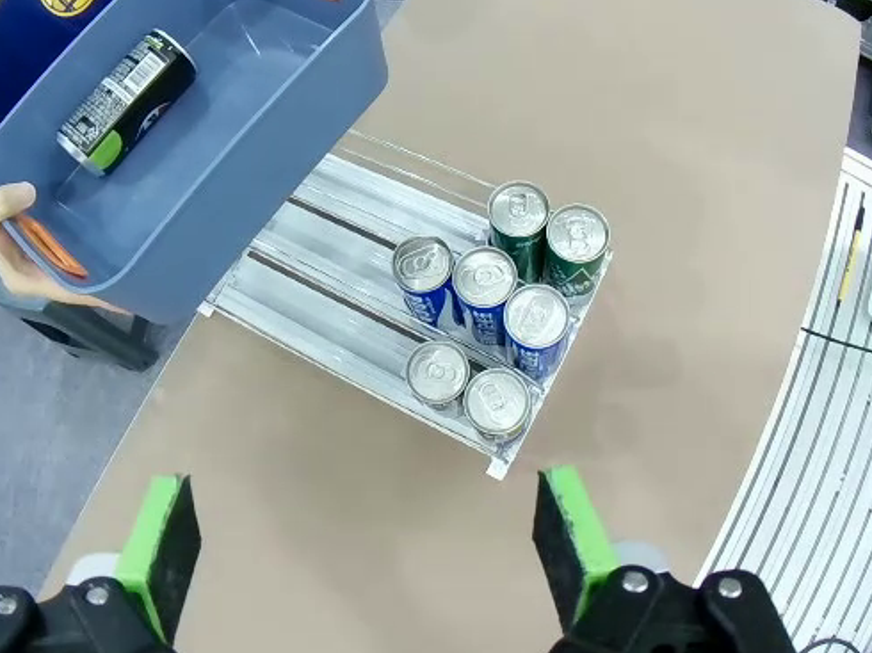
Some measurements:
The camera depth at the blue can at (x=536, y=315) is forty-eight centimetres.
The green can at (x=516, y=207) is roughly four centimetres across.
As far as I can tell, the blue bin is fifty centimetres from the camera.
